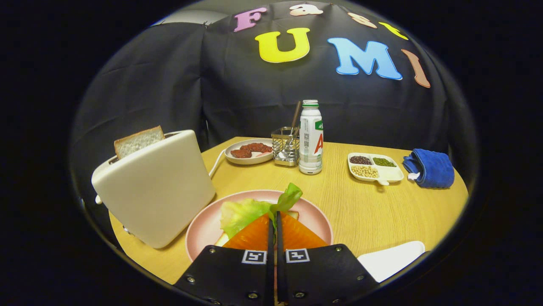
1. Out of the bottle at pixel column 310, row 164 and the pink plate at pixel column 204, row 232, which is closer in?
The pink plate
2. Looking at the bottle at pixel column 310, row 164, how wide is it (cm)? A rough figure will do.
About 5 cm
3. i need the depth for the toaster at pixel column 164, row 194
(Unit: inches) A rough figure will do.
About 6 in
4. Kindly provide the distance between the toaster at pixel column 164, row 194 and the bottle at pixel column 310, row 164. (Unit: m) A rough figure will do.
About 0.32 m
